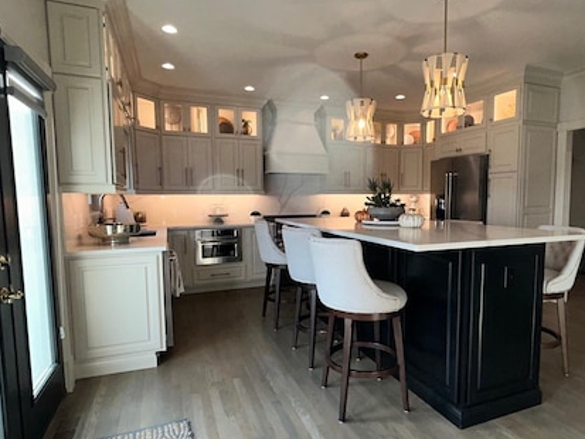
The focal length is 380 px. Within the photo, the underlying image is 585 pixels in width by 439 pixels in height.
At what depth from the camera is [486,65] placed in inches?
164

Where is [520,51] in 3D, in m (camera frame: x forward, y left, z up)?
(3.72, -2.34, 1.71)

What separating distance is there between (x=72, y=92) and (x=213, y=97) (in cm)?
287

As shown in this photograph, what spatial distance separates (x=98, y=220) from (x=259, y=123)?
106 inches

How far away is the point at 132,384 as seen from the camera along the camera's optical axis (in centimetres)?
269

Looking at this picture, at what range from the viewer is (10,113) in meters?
2.06

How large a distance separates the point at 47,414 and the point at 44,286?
29.3 inches

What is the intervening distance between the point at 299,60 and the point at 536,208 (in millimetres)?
3319

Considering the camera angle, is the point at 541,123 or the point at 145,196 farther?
the point at 145,196

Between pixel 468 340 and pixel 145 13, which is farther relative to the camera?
pixel 145 13

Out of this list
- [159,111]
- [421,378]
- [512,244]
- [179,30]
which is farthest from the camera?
[159,111]

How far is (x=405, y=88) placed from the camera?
16.7ft

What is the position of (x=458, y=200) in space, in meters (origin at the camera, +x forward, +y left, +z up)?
(5.22, -2.39, 0.27)

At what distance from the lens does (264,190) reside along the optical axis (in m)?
5.90

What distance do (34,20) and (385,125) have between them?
5122 millimetres

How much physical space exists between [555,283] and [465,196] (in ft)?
9.25

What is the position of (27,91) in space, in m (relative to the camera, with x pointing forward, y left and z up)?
(2.15, 1.37, 0.67)

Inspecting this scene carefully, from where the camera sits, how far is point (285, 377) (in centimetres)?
271

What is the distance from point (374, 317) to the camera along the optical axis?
6.89ft

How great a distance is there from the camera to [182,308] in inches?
181

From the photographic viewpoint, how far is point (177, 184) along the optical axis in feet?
17.7

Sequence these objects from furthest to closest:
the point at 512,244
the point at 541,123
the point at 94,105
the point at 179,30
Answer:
the point at 541,123, the point at 179,30, the point at 94,105, the point at 512,244
